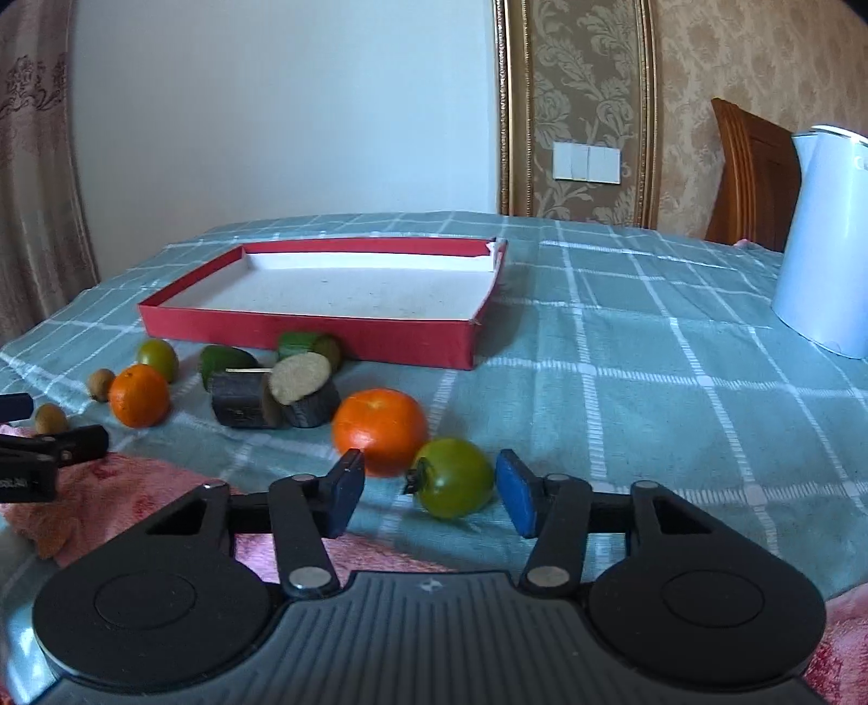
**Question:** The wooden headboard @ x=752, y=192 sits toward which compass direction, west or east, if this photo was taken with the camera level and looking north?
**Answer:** east

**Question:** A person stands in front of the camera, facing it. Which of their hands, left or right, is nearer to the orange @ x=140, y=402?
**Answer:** right

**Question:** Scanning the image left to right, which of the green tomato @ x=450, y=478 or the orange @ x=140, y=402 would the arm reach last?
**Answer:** the green tomato

